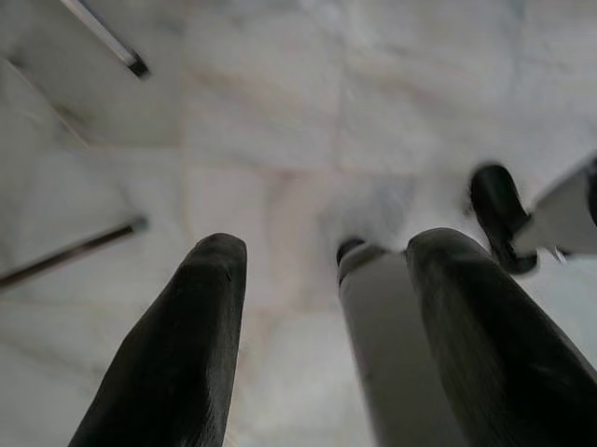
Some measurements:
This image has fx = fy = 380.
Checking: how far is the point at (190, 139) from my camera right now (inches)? I'd estimate 25.5 in.
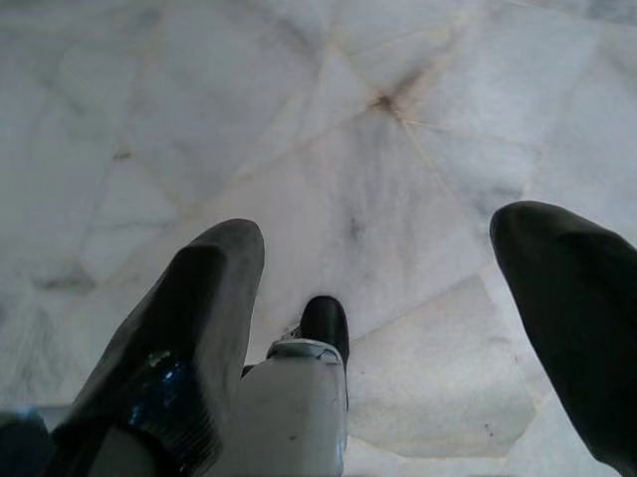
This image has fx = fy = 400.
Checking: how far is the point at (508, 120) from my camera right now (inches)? I'd estimate 24.9 in.
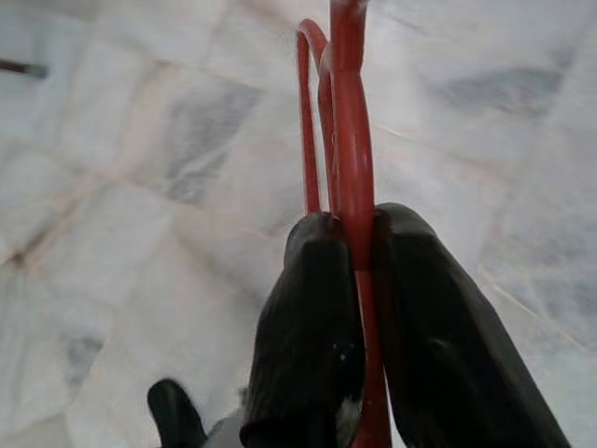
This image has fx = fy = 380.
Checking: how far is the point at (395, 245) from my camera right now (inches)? I'd estimate 2.8 in.
